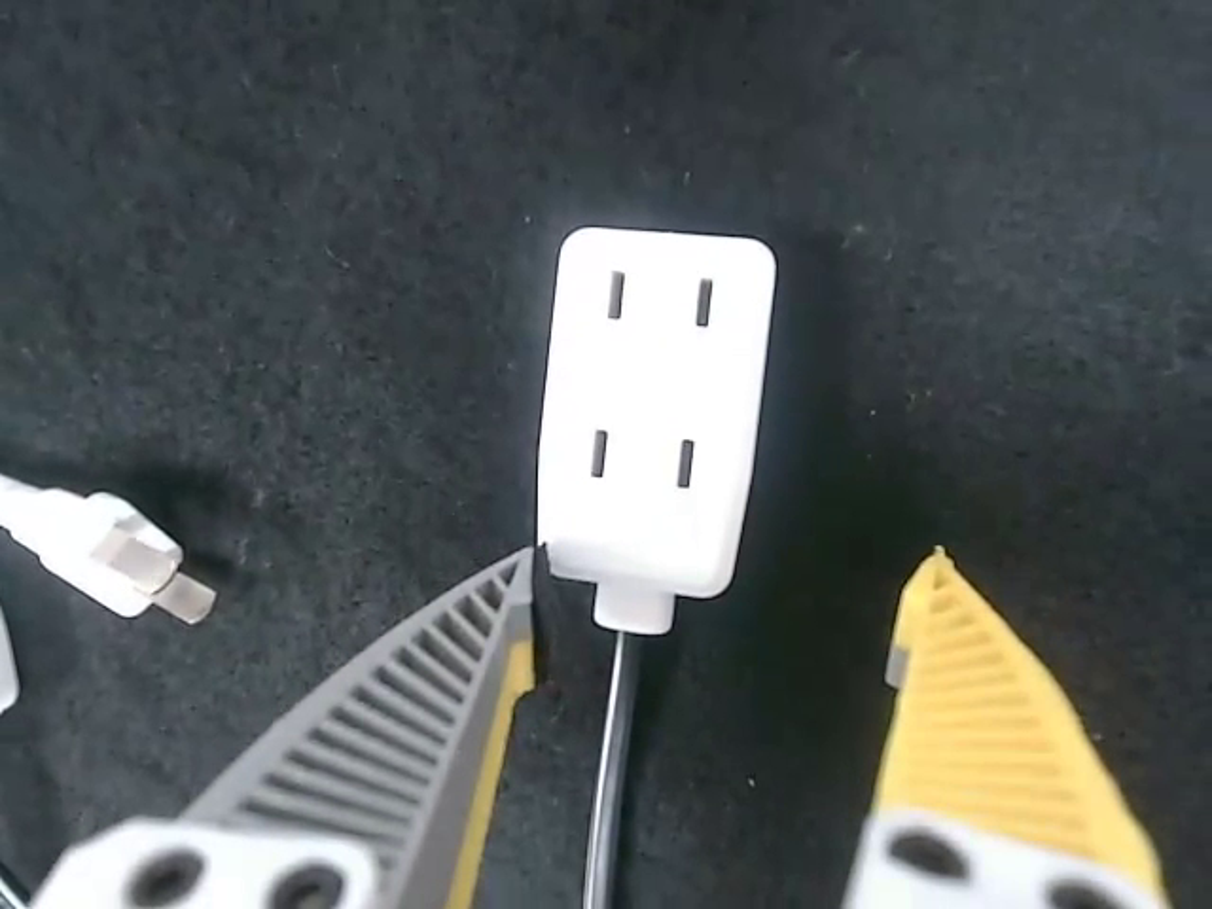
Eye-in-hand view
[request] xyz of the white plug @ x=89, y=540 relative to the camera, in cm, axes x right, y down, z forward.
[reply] (-8.1, 1.6, 14.2)
